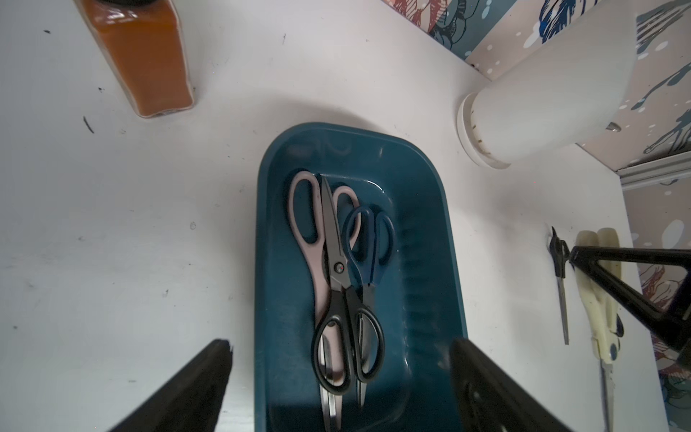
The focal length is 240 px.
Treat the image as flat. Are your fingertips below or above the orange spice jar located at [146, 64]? below
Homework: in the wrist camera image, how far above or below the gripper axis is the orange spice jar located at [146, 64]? 3.8in up
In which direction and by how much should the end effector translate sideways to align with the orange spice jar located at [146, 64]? 4.7in to the left
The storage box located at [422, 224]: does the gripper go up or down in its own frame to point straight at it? down
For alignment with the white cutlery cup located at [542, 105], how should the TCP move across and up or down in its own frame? 8.7in to the right, 2.6in up
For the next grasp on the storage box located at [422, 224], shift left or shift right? right
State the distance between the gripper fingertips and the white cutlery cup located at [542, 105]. about 12.6in
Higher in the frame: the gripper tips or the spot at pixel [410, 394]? the gripper tips
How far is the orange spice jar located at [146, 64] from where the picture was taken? about 5.8in
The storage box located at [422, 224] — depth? about 9.4in
